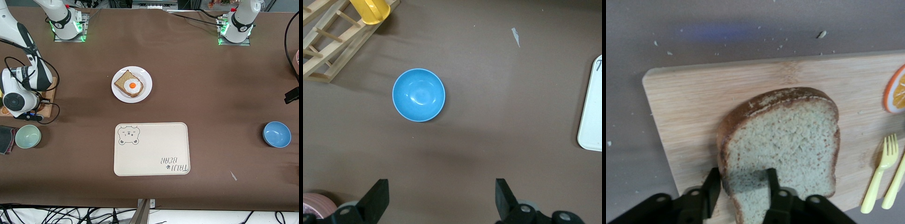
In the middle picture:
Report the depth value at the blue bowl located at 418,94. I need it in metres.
The blue bowl located at 418,94 lies at roughly 0.498m from the camera.
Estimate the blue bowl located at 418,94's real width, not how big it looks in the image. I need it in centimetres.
The blue bowl located at 418,94 is approximately 13.6cm in width.
